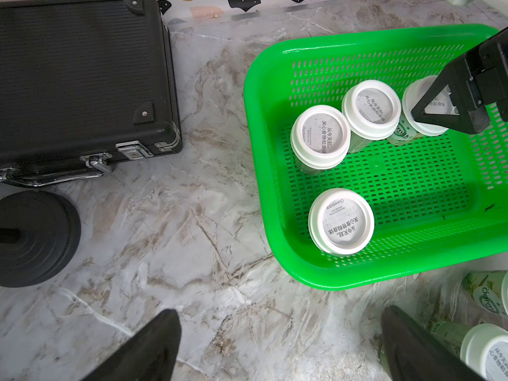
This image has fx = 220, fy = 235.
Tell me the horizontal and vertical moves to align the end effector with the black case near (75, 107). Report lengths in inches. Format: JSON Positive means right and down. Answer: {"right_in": -9.5, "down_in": -2.3}
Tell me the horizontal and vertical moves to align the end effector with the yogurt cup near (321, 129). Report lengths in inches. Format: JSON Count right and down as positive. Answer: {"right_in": 1.9, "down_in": -1.4}
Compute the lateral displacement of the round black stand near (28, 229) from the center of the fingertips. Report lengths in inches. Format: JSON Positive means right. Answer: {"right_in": -12.0}
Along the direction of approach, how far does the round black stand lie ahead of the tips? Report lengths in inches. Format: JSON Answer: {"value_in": 6.1}
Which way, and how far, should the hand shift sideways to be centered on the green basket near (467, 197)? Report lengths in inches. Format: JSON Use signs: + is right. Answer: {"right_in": 11.4}
